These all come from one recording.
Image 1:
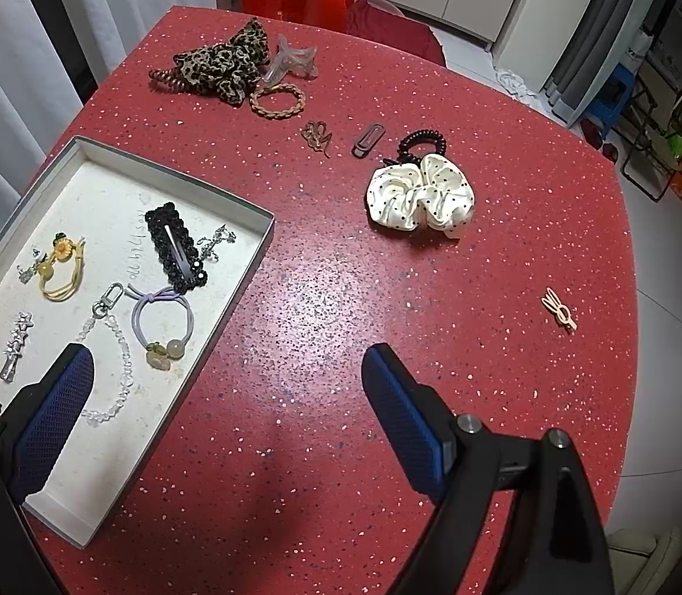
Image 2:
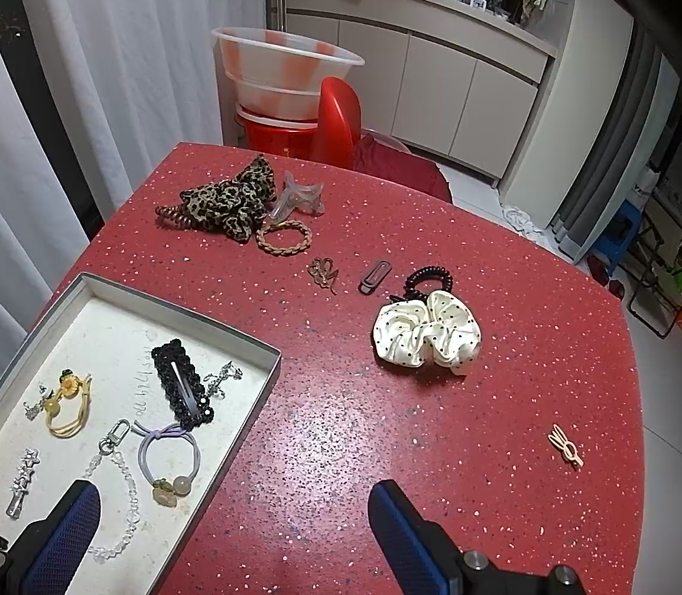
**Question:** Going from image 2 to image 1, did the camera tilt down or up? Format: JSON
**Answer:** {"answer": "down"}

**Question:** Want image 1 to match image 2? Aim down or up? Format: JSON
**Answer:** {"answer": "up"}

